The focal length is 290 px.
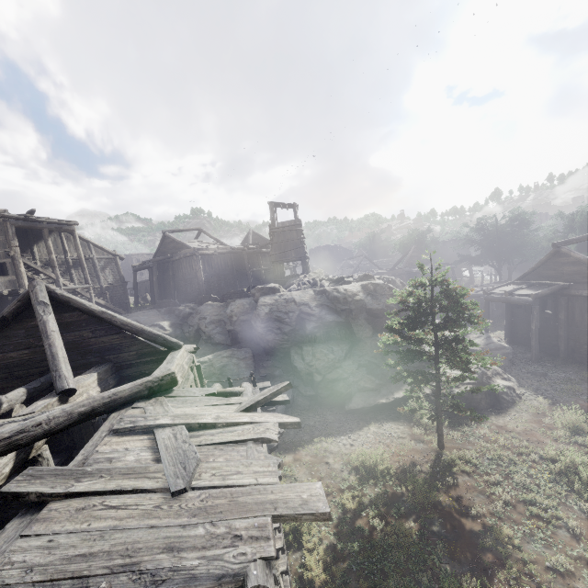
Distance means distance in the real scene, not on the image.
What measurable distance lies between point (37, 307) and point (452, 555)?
14.4 meters

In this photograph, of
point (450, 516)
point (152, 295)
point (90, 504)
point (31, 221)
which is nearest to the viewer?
point (90, 504)

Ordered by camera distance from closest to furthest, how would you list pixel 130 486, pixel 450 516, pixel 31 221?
pixel 130 486 < pixel 450 516 < pixel 31 221

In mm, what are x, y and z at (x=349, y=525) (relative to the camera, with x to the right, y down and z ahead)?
(1781, 7405, 9422)

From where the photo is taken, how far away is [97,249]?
29.3 metres

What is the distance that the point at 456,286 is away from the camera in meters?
11.2

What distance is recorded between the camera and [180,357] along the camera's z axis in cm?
1055

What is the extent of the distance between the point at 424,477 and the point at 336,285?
1335 centimetres

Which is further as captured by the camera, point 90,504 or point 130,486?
point 130,486

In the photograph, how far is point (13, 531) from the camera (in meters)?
3.18

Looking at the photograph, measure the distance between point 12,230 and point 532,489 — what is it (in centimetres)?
3255

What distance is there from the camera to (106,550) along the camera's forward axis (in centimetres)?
295

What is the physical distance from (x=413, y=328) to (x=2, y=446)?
11388 mm

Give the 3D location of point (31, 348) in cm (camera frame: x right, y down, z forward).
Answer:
(-926, 193, 1038)

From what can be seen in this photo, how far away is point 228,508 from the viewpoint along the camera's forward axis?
139 inches

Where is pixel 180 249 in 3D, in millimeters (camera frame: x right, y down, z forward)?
(-12736, -5002, 33000)

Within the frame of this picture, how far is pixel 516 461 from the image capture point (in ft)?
37.1

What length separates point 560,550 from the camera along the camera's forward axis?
8023 mm

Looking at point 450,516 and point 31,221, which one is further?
point 31,221

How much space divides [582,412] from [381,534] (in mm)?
11340

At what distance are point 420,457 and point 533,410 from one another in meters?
7.11

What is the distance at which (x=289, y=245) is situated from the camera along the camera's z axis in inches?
1201

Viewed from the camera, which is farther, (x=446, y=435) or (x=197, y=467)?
(x=446, y=435)
